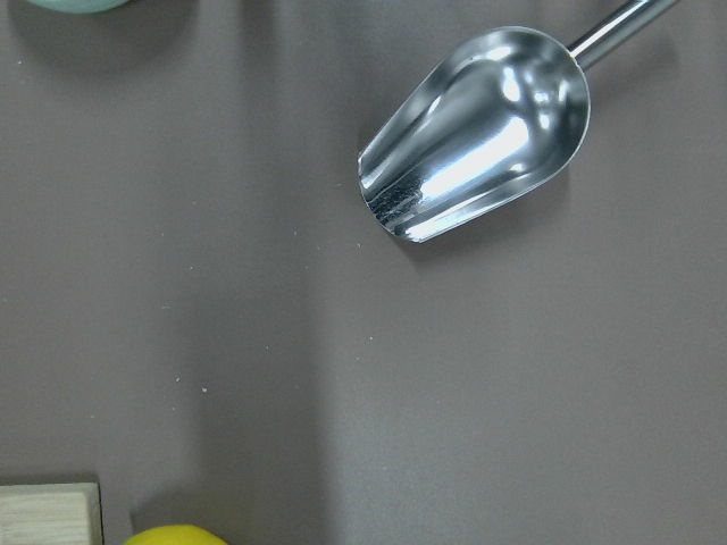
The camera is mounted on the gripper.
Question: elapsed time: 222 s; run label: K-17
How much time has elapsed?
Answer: 222 s

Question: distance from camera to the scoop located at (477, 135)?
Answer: The camera is separated from the scoop located at (477, 135) by 32.4cm.

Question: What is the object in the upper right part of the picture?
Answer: It is a shiny metal scoop with its handle running off the top edge.

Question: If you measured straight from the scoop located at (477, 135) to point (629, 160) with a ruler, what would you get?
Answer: Point (629, 160) lies at a distance from the scoop located at (477, 135) of about 10.9cm.

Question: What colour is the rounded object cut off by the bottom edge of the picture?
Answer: Bright yellow

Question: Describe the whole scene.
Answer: A shiny metal scoop lies empty on a plain grey-brown surface. Parts of other things show at the edges: something pale green at the top left, and a pale block-like object and a rounded yellow object at the bottom left. Most of the surface is bare, with soft shadows and a few tiny specks.

